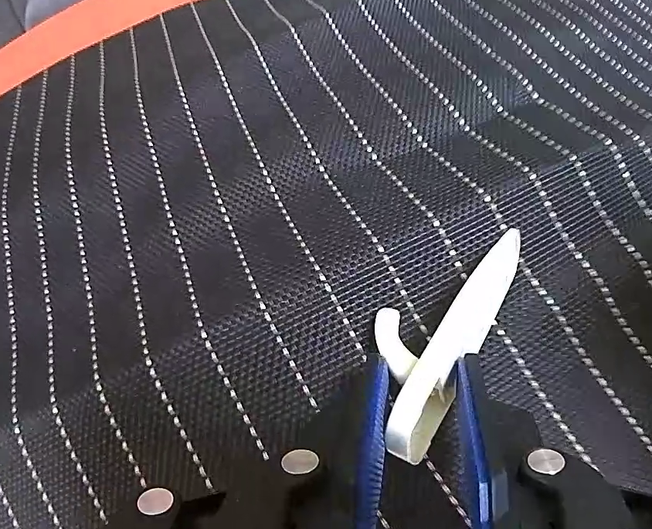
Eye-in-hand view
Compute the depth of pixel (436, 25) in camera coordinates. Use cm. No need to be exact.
about 22 cm

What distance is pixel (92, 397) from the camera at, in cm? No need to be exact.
about 14 cm

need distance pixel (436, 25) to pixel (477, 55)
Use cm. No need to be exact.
about 3 cm

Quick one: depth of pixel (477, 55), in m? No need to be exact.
about 0.20 m

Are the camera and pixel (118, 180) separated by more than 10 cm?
yes

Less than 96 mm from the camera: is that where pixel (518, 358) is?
no

